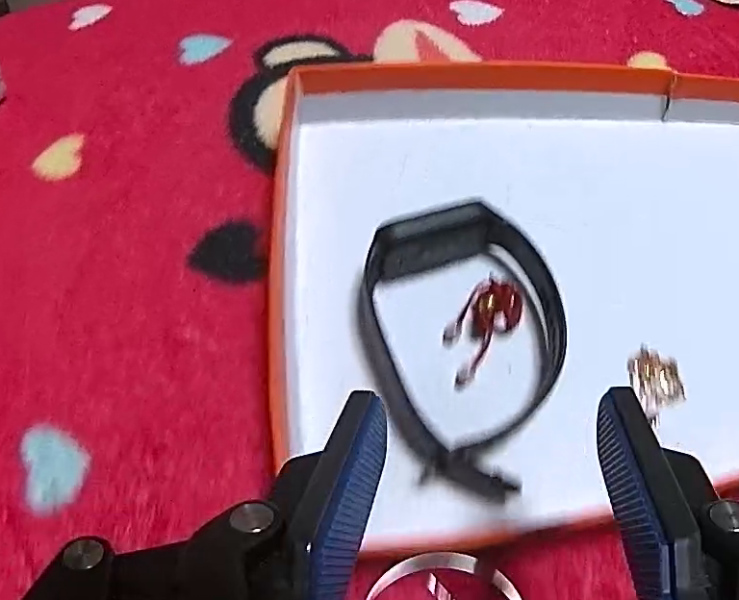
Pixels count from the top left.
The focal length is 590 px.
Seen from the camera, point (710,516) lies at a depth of 0.07 m.
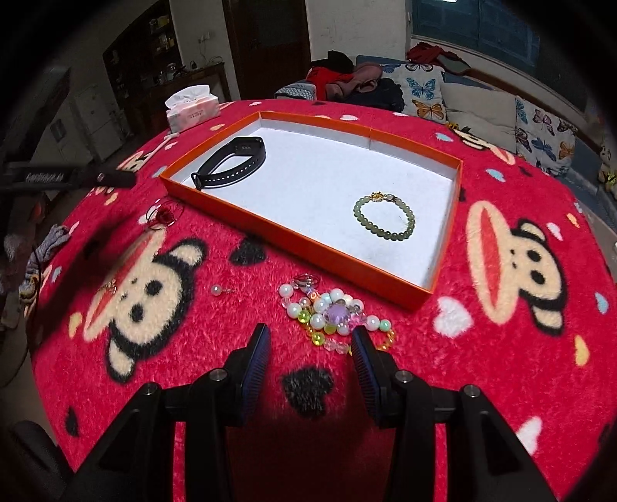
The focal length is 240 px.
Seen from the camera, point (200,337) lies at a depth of 0.15 m.
